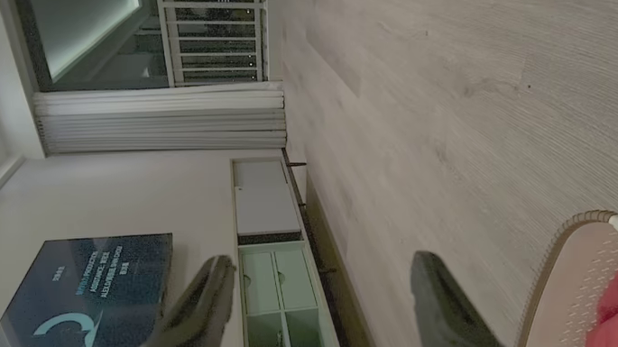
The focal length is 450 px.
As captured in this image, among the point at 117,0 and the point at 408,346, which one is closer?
the point at 408,346

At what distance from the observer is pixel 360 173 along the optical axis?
1.778m

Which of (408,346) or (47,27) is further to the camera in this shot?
(47,27)

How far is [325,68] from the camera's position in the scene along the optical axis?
2.368 m

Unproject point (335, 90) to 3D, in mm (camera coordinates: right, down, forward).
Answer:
(127, -390, 2171)

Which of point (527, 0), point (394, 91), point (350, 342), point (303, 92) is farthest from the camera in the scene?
point (303, 92)

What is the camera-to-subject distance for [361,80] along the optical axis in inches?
67.06

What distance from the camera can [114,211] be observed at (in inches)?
127.78

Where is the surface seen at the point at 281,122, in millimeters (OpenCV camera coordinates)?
(-257, -468, 4243)

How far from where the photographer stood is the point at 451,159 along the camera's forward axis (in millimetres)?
1009

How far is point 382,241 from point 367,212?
19.6 centimetres

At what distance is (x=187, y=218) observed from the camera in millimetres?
3124

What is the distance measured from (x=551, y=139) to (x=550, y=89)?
7.5 cm

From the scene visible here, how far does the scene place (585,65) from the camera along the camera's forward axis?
0.604m

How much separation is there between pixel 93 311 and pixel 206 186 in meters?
1.552

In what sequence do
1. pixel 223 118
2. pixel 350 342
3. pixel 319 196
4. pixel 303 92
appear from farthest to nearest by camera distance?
pixel 223 118, pixel 303 92, pixel 319 196, pixel 350 342

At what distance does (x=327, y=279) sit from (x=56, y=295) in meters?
1.424

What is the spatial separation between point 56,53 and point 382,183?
161.96 inches

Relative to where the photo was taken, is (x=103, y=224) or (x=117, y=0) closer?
(x=103, y=224)

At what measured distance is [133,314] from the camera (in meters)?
2.121

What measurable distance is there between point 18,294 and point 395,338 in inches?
76.31

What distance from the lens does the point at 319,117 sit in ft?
8.544

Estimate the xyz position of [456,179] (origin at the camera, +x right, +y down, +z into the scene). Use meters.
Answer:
(0.327, 0.016, 0.996)
